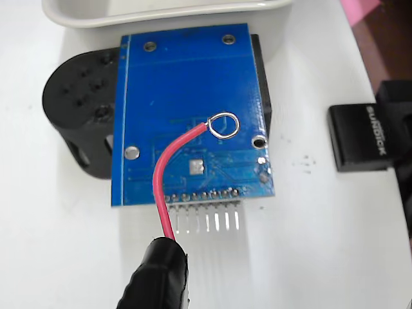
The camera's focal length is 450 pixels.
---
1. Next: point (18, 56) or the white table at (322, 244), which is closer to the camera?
the white table at (322, 244)
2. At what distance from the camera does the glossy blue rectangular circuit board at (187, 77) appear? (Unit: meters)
around 0.272 m
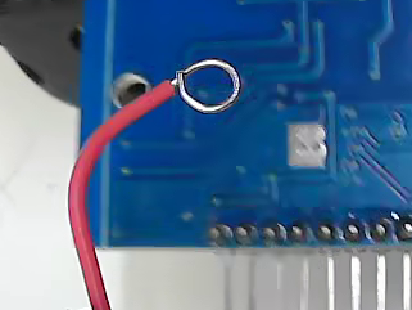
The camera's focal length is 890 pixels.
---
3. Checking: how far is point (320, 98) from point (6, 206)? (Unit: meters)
around 0.125 m
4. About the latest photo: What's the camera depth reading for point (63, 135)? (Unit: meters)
around 0.265 m
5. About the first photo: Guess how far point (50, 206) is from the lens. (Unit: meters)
around 0.312 m
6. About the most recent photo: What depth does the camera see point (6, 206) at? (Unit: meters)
around 0.264 m
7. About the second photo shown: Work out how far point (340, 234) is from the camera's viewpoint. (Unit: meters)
around 0.168 m
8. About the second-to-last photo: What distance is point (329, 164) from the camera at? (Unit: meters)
around 0.317 m
